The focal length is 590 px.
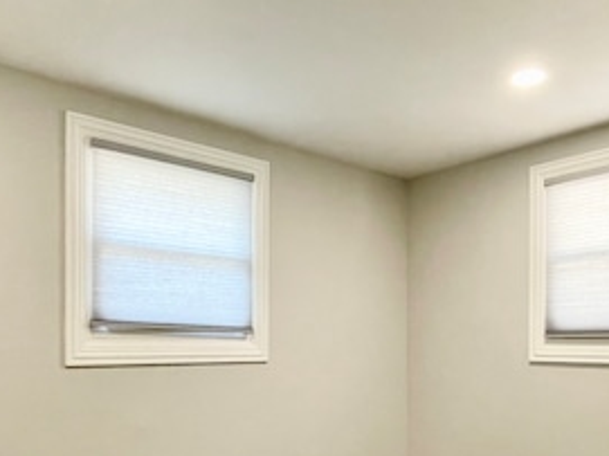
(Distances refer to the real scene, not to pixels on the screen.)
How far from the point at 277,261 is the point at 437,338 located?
1414 mm

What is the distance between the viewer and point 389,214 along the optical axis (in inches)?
185

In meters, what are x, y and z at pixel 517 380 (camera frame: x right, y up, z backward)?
(1.46, -1.05, -3.78)

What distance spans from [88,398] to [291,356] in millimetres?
1360

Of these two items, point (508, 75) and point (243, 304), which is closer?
point (508, 75)

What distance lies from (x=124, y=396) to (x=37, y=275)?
0.77 meters

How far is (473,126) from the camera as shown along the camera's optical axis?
375 centimetres

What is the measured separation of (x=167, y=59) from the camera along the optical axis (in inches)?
118

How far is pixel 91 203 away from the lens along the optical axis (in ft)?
10.6

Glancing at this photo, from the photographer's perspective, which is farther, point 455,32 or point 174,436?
point 174,436

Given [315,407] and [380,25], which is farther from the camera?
[315,407]

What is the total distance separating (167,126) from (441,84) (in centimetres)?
156

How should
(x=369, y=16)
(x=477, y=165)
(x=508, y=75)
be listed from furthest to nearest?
(x=477, y=165) > (x=508, y=75) > (x=369, y=16)

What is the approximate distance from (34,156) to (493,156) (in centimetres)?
292

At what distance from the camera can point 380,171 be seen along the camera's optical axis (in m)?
4.69

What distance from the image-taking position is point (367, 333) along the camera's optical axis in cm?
436

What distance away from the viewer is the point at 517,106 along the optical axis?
11.3ft

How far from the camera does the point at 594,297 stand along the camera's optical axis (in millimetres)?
3519

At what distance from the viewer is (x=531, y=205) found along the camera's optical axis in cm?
396

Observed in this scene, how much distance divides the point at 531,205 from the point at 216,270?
2.12m

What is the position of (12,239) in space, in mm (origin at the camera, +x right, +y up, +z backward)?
(-1403, -91, -2949)

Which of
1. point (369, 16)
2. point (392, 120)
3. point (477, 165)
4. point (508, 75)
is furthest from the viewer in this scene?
point (477, 165)

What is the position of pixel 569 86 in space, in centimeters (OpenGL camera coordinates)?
(138, 69, -317)
